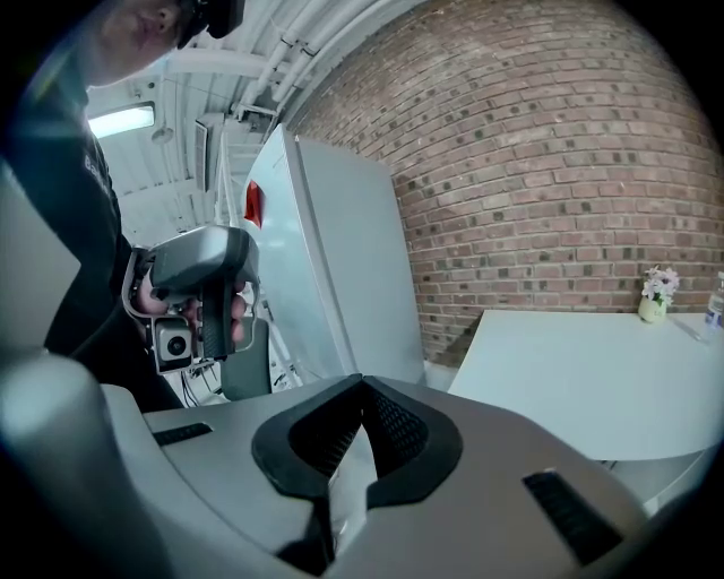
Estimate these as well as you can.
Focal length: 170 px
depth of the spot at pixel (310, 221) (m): 0.418
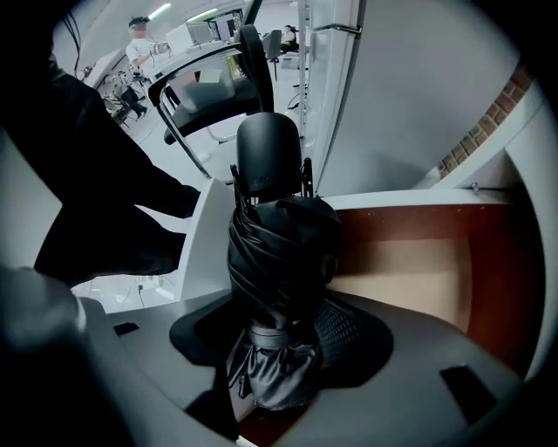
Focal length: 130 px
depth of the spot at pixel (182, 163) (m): 0.866
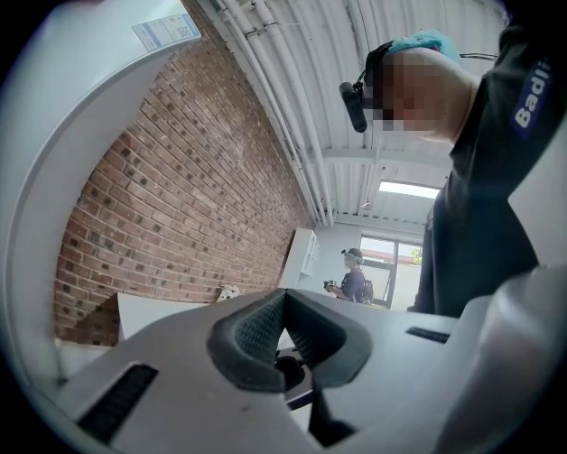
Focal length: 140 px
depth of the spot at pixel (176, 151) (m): 0.586
